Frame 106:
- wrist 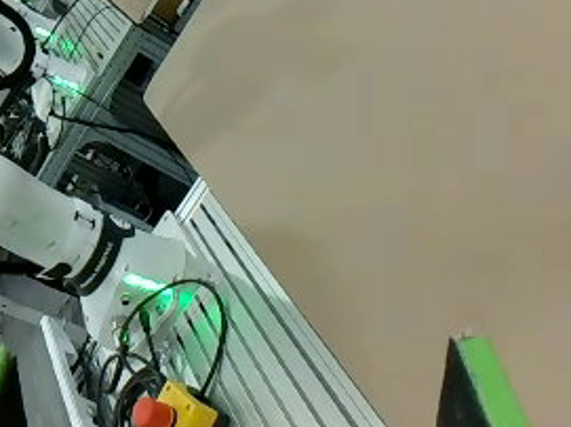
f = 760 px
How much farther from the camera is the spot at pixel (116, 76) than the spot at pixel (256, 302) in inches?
44.2 inches
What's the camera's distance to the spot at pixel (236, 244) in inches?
41.7 inches
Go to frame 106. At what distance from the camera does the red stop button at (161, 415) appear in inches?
34.5 inches
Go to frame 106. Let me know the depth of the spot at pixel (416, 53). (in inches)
27.4 inches
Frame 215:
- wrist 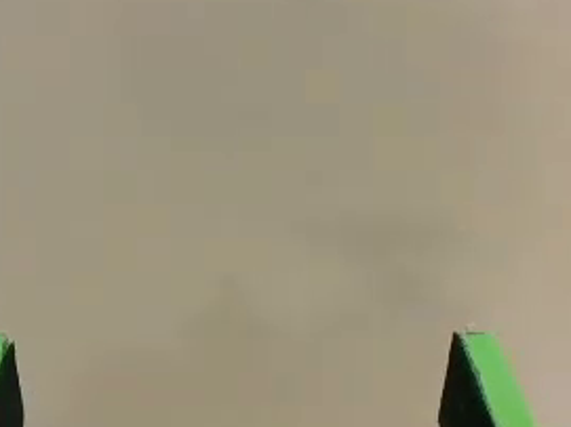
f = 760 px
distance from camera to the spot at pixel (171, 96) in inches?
15.1 inches
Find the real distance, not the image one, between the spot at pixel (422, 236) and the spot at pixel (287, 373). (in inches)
4.4 inches
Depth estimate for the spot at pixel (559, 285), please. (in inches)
18.8 inches
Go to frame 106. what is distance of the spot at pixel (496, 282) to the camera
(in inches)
20.2 inches
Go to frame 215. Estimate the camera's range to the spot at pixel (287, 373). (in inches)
17.3 inches
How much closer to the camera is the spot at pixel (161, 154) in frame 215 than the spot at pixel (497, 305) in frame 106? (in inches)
4.5 inches
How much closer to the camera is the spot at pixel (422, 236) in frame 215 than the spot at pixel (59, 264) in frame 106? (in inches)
24.0 inches
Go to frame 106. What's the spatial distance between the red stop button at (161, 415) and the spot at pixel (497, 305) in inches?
19.8 inches
